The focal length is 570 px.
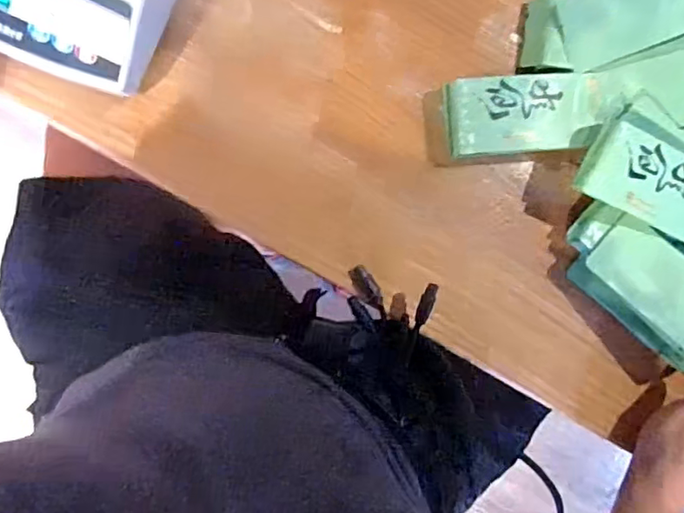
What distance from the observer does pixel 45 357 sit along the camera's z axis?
56.2 centimetres

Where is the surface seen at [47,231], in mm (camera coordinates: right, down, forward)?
(-278, -24, 565)

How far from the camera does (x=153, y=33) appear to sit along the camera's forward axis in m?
0.413

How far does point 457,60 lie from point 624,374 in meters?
0.297

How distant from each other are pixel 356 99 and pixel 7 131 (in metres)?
0.963

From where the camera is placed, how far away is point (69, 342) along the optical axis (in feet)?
1.834

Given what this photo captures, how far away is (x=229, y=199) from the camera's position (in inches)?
18.12

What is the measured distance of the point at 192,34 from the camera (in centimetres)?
43.6

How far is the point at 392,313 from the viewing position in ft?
1.506

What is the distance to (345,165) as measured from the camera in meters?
0.451

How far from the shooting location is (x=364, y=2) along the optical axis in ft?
1.464

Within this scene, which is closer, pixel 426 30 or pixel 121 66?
pixel 121 66

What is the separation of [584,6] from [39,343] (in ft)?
1.829

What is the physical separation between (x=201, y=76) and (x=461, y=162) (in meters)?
0.211

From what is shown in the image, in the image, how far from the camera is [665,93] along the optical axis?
1.390 feet

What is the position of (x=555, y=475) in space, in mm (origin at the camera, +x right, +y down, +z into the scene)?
(457, 465, 1200)

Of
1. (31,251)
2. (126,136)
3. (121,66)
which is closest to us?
(121,66)

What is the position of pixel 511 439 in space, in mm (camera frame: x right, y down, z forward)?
(192, 206, 638)

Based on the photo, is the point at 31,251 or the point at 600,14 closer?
the point at 600,14

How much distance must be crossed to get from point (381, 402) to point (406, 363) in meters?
0.041

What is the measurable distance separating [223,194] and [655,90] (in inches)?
13.55

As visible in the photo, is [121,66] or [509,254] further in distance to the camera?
[509,254]

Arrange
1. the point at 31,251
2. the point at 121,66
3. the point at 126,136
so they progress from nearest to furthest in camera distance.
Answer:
the point at 121,66, the point at 126,136, the point at 31,251
